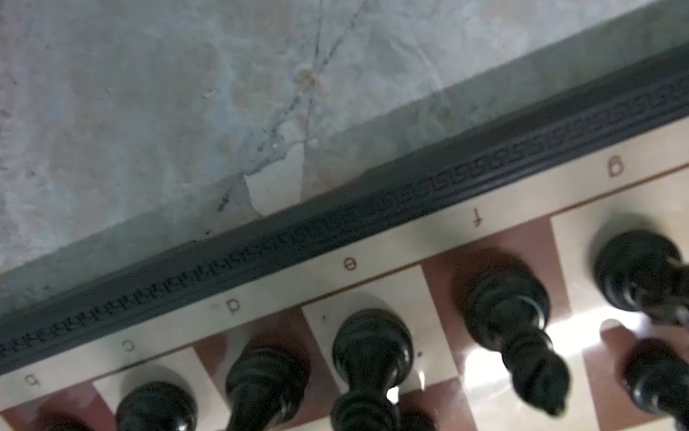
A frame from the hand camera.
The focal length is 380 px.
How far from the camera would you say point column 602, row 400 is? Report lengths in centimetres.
It's roughly 9.0 cm from the lens.
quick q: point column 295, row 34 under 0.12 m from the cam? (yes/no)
Yes.
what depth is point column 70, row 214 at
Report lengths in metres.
It's 0.118 m away.
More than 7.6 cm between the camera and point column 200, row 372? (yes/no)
Yes.
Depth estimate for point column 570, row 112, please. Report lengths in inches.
Close to 3.0 in.
